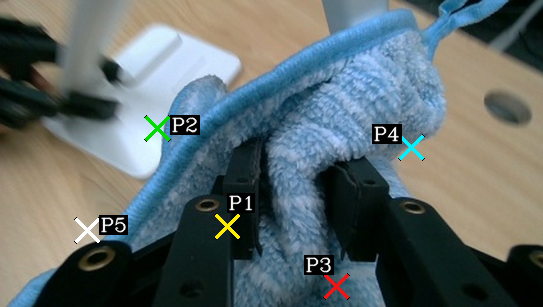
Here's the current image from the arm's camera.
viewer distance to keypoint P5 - 0.212 m.
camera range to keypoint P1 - 0.064 m.
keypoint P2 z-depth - 0.263 m.
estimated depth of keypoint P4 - 0.265 m.
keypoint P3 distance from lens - 0.086 m.
